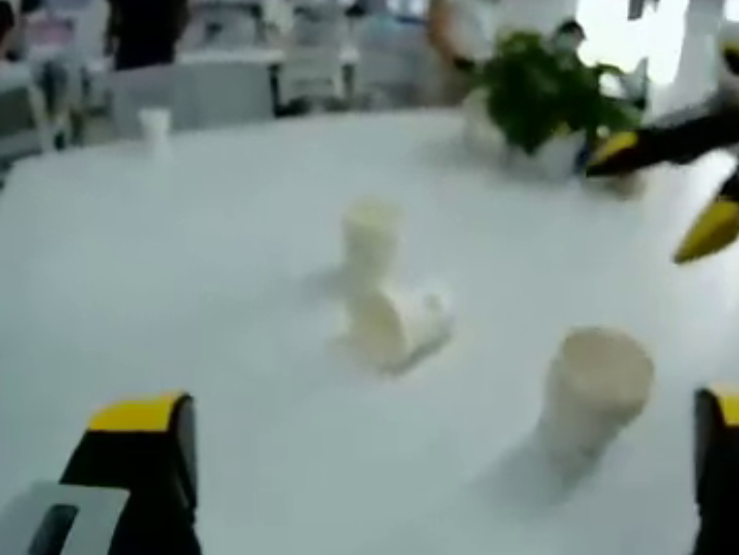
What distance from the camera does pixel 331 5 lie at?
216.13 inches

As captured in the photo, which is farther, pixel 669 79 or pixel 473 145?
pixel 669 79

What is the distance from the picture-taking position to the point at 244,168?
1035mm

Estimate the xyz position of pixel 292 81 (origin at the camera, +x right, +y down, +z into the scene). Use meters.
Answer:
(-0.694, -1.623, 3.428)

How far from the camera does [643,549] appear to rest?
286 millimetres

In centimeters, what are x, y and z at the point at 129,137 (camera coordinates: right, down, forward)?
(-74.0, -38.5, 113.7)

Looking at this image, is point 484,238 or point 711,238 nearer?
point 711,238

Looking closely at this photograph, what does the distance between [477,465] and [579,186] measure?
95.3 cm

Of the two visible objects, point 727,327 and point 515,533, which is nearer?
point 515,533

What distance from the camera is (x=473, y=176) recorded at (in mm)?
1097

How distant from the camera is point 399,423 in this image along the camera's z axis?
0.437 metres

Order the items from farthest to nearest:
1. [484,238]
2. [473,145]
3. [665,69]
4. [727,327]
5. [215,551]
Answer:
1. [665,69]
2. [473,145]
3. [484,238]
4. [727,327]
5. [215,551]

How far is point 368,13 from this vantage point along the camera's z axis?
19.100 ft

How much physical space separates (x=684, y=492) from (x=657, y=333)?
0.967ft

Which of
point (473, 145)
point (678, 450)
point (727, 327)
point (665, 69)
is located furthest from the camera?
point (665, 69)

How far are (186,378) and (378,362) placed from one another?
0.225 meters

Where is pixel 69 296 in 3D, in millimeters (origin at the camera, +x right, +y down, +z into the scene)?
(-452, 46, 549)

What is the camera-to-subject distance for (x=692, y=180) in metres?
1.291

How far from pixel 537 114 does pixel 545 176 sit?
212 millimetres

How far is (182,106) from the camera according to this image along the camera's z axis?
4.162 ft

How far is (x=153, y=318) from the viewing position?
1.773ft

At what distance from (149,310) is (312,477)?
0.331 meters

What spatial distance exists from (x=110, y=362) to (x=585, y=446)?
0.519 m
